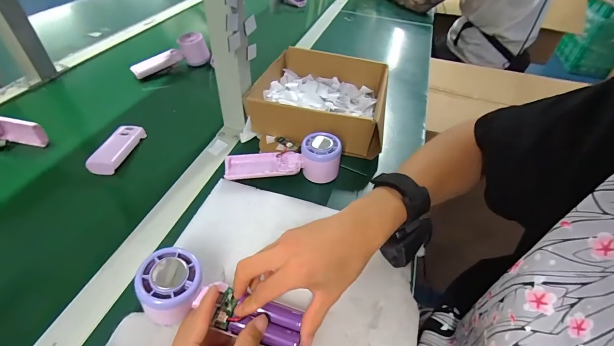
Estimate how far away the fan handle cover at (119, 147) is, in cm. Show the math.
Edge pixels: (139, 126), (92, 173)
Physical size: about 10.4 cm
Size in the image = sqrt((139 - 92)^2 + (173 - 126)^2) = 66 px
Focal length: about 310 px
Depth = focal length * physical size / size in the image = 310 * 10.4 / 66 = 48.8 cm
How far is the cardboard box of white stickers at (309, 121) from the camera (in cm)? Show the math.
Edge pixels: (242, 101), (386, 101)
Physical size: about 25.7 cm
Size in the image = 386 - 242 = 144 px
Depth = focal length * physical size / size in the image = 310 * 25.7 / 144 = 55.3 cm
